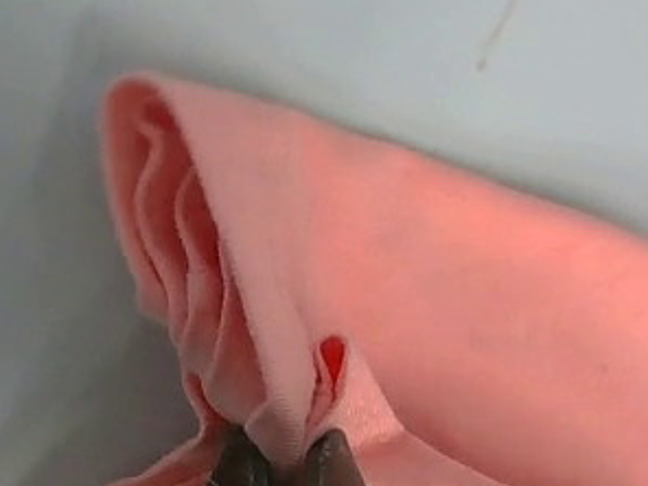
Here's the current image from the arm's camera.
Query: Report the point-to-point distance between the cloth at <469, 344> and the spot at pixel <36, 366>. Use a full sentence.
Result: Measured point to point, the cloth at <469, 344> and the spot at pixel <36, 366> are 95 millimetres apart.
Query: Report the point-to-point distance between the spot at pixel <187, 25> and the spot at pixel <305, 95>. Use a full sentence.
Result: Measured point to point, the spot at pixel <187, 25> and the spot at pixel <305, 95> are 27 millimetres apart.
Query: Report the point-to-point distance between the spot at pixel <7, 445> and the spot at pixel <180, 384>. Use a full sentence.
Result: Measured point to point, the spot at pixel <7, 445> and the spot at pixel <180, 384> are 34 millimetres apart.
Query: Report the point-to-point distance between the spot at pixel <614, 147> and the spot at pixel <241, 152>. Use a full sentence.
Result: Measured point to point, the spot at pixel <614, 147> and the spot at pixel <241, 152> are 108 millimetres apart.
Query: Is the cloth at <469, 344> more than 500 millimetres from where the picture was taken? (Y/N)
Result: N
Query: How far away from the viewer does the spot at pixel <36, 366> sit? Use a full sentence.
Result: The z-distance from the camera to the spot at pixel <36, 366> is 148 millimetres.
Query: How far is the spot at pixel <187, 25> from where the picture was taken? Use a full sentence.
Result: From where the picture was taken, the spot at pixel <187, 25> is about 157 millimetres away.
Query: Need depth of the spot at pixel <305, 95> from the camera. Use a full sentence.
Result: From the viewpoint of this photo, the spot at pixel <305, 95> is 171 millimetres away.
